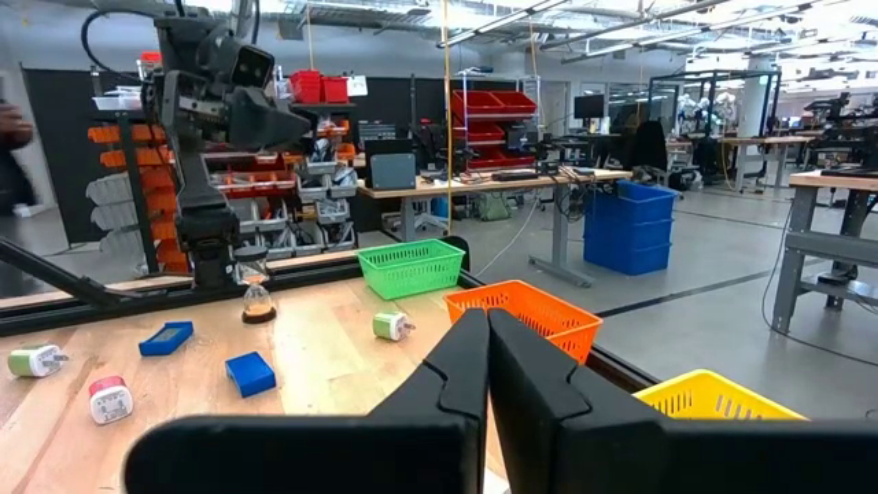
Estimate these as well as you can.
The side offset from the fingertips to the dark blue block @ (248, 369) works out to 8in left.
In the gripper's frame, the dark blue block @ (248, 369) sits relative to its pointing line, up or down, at 9in down.
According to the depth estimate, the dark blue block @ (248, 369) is 18in from the camera.
